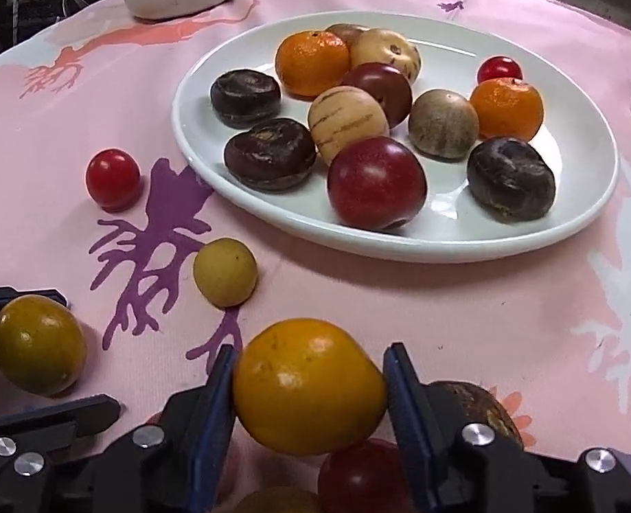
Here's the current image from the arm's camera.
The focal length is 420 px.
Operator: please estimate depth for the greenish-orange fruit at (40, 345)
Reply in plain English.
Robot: About 12.7 cm.
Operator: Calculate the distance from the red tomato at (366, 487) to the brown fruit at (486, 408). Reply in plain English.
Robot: That's roughly 4.4 cm.
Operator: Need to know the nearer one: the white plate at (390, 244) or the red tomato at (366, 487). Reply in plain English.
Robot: It looks like the red tomato is nearer.
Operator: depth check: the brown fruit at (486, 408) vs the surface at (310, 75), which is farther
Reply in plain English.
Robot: The surface at (310, 75) is farther.
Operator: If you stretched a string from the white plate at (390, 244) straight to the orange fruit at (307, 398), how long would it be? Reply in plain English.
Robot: I'd say 6.4 cm.
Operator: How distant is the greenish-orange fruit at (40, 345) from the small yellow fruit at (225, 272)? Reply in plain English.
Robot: About 7.6 cm, straight-line.
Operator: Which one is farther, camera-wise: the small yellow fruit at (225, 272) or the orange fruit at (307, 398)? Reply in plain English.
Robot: The small yellow fruit.
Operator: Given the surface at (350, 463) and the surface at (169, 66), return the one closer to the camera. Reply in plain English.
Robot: Closer: the surface at (350, 463)
